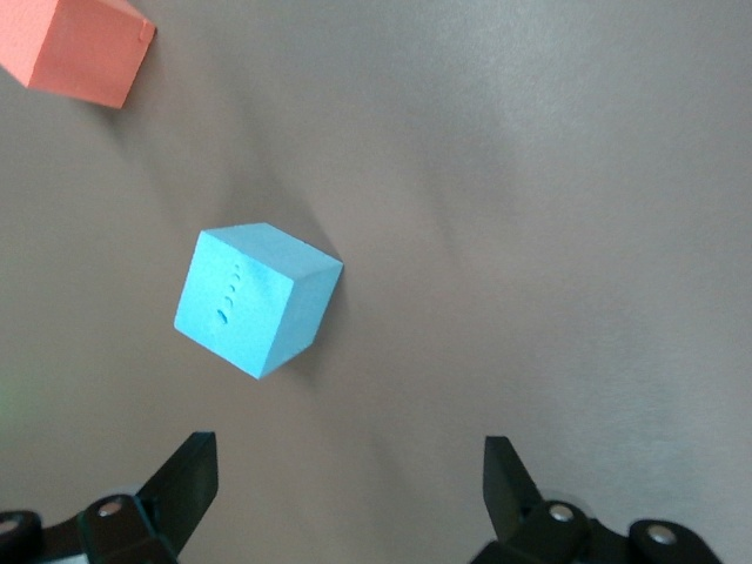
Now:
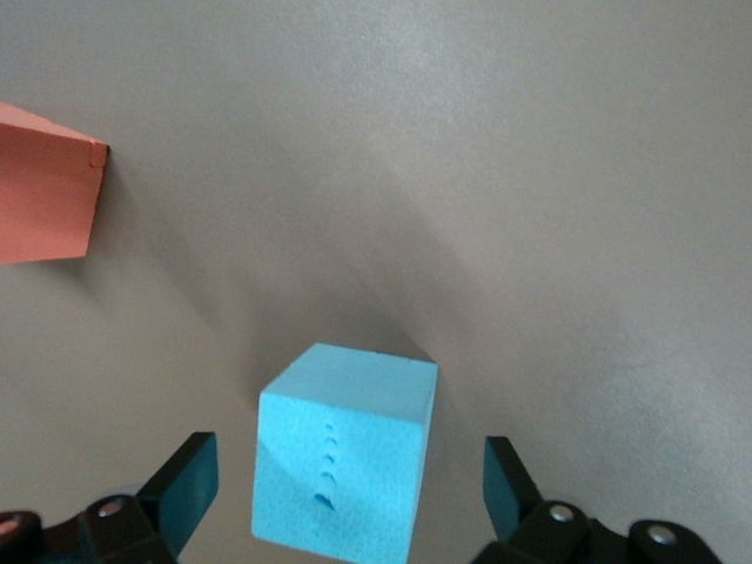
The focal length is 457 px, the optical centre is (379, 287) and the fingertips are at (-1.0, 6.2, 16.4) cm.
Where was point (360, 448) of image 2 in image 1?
[252, 285]
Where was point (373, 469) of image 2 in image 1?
[257, 301]
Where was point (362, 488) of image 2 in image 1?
[248, 312]
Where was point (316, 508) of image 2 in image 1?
[216, 318]
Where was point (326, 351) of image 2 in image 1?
[267, 229]
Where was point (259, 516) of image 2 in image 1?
[180, 313]
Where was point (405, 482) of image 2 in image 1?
[274, 314]
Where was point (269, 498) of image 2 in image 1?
[189, 303]
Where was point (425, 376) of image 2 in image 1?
[325, 265]
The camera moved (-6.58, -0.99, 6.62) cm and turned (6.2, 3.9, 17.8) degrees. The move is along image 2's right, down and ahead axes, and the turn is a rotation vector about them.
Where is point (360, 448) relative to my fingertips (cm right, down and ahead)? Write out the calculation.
Match in image 1: (252, 285)
Lens distortion: small
Without the rotation = (252, 285) rotated by (-6.2, -3.9, -17.8) degrees = (230, 380)
Disparity in x = 230 − 360 = -130 px
Pixels from centre = 230 − 379 = -149 px
Depth = (focal length × move right − pixels from centre × move ahead) / disparity = (457 × (-6.58) − (-149) × 6.62) / (-130) = (-3007.06 − (-986.38)) / (-130) = -2020.68 / (-130) = 15.5 cm
Right of the camera = (x − centre x) × depth / focal length = (360 − 379) × 15.5 / 457 = -0.6 cm
Down from the camera = (y − centre y) × depth / focal length = (448 − 287) × 15.5 / 457 = 5.5 cm
Offset = (right, down, depth) − fingertips = (-0.6, 5.5, 15.5) − (-1.0, 6.2, 16.4) = (0.4, -0.7, -0.9) cm
Between the fingers? yes
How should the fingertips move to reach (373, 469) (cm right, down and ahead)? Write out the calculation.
Match in image 1: (257, 301)
Lens distortion: small
Without the rotation = (257, 301) rotated by (-6.2, -3.9, -17.8) degrees = (240, 394)
Disparity in x = 240 − 373 = -133 px
Pixels from centre = 240 − 379 = -139 px
Depth = (focal length × move right − pixels from centre × move ahead) / disparity = (457 × (-6.58) − (-139) × 6.62) / (-133) = (-3007.06 − (-920.18)) / (-133) = -2086.88 / (-133) = 15.7 cm
Right of the camera = (x − centre x) × depth / focal length = (373 − 379) × 15.7 / 457 = -0.2 cm
Down from the camera = (y − centre y) × depth / focal length = (469 − 287) × 15.7 / 457 = 6.3 cm
Offset = (right, down, depth) − fingertips = (-0.2, 6.3, 15.7) − (-1.0, 6.2, 16.4) = (0.8, 0.1, -0.7) cm
Between the fingers? yes
